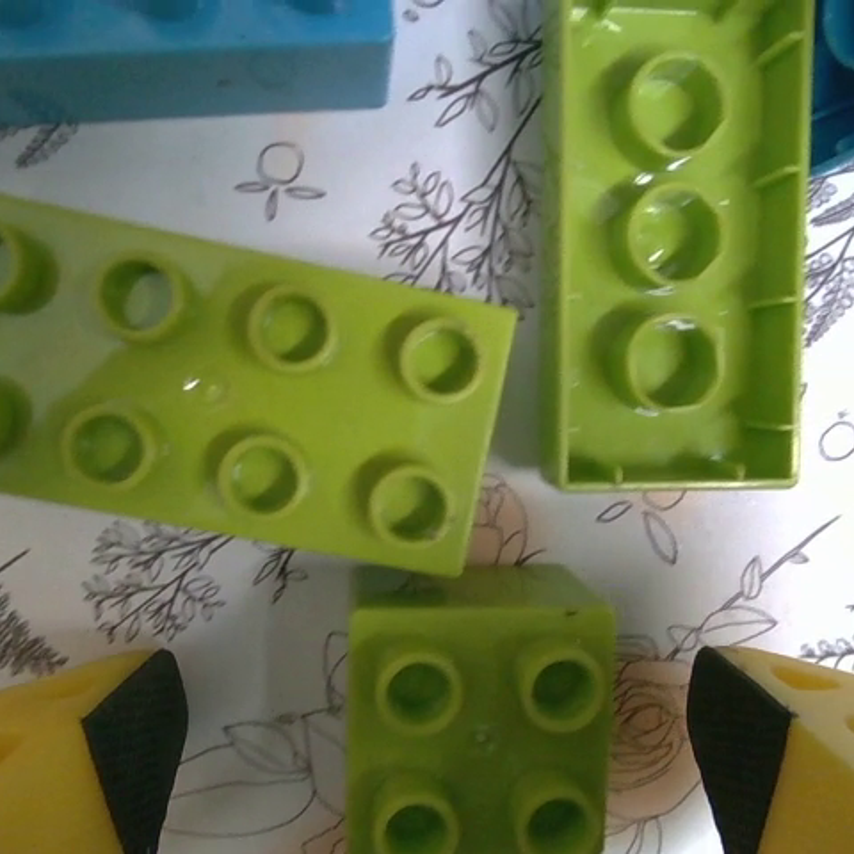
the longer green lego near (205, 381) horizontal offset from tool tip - 1 inch left.
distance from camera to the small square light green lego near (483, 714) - 3 inches.
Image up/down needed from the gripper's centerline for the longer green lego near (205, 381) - Up.
